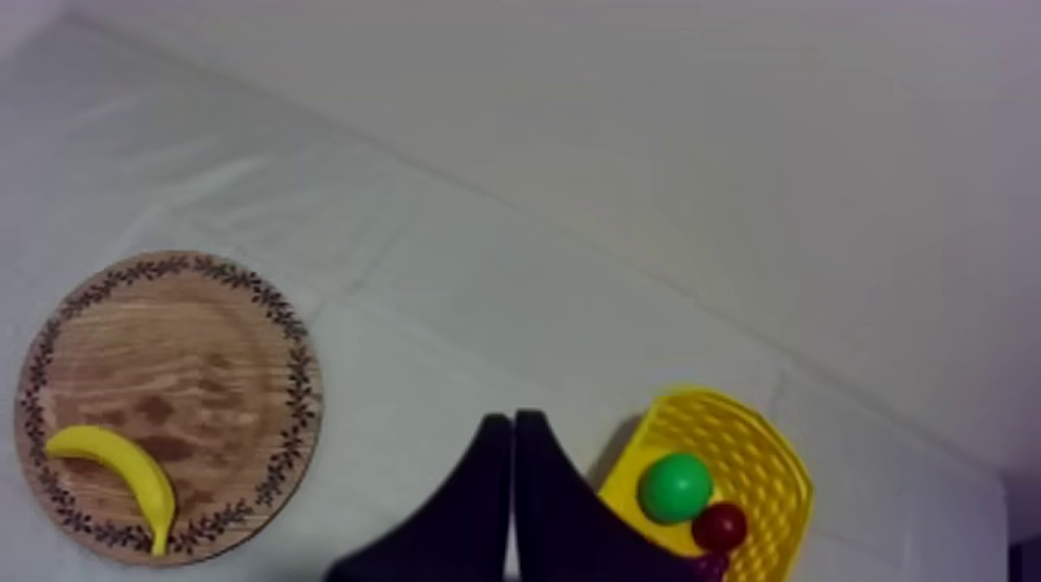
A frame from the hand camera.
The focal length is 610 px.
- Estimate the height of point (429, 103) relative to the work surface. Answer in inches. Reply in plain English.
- It's 2.8 inches up.
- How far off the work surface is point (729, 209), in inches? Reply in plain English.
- Its height is 4.7 inches.
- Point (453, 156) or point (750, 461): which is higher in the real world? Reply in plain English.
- Point (750, 461) is higher.
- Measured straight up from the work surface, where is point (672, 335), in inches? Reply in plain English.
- Its height is 0.0 inches.
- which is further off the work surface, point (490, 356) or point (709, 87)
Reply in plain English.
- It's point (709, 87).
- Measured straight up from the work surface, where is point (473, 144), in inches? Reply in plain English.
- It's 1.9 inches up.
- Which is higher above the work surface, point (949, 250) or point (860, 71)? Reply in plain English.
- It's point (860, 71).
